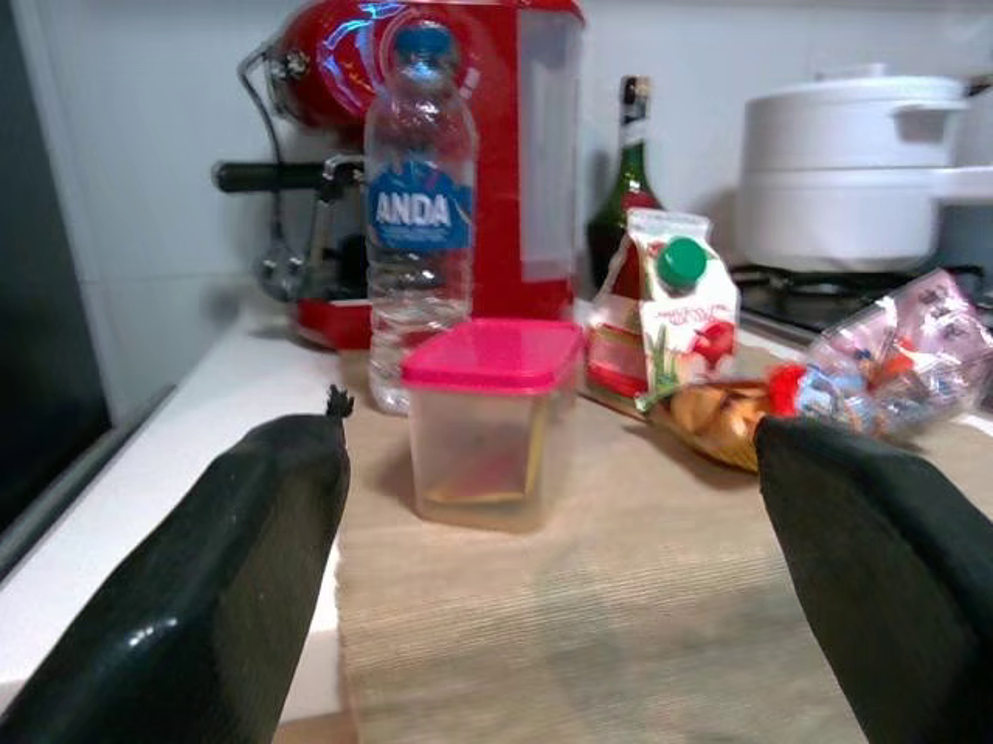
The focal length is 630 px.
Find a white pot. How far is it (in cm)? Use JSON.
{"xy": [804, 220], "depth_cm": 59.8}
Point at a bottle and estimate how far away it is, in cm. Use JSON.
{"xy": [422, 143], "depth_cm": 34.1}
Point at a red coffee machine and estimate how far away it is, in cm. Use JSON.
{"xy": [326, 65], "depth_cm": 47.0}
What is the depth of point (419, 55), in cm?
33.9
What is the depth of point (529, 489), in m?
0.26
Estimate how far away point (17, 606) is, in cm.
22.5
